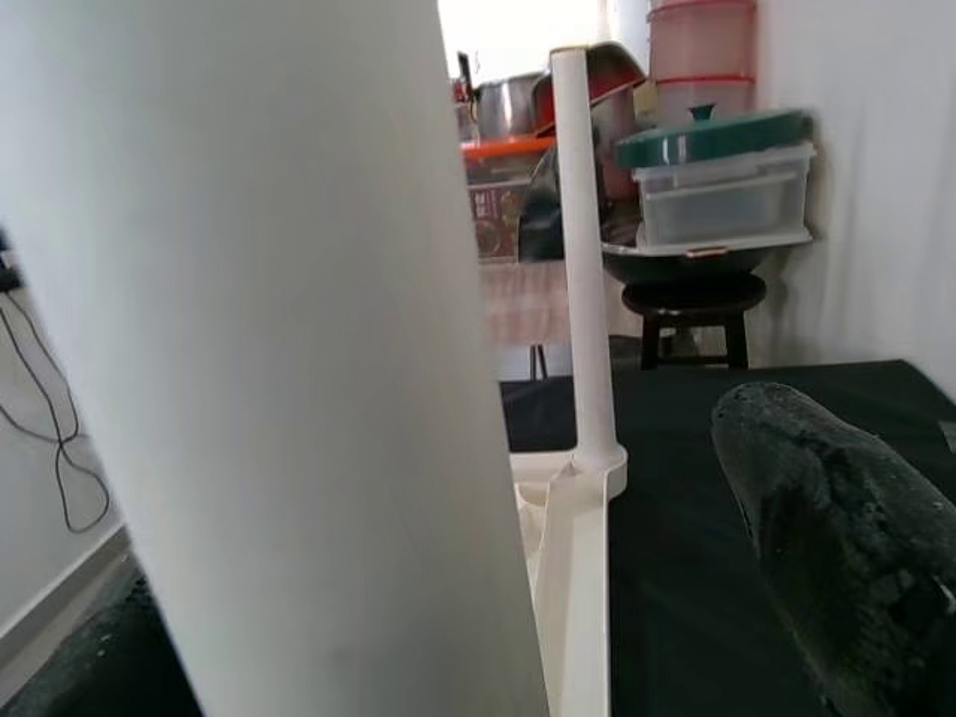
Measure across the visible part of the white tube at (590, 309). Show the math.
Real span: about 34.4 cm
Edges: (577, 47), (599, 470)
Span in pixels = sqrt((599 - 577)^2 + (470 - 47)^2) = 424 px
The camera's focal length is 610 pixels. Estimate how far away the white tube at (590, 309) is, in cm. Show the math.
Distance = focal length * real span / span in pixels = 610 * 34.4 / 424 = 49.5 cm
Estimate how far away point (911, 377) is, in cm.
70.5
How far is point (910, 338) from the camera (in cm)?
75.5
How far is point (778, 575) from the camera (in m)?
0.075
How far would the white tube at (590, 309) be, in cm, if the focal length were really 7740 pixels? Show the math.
Distance = focal length * real span / span in pixels = 7740 * 34.4 / 424 = 628.0 cm
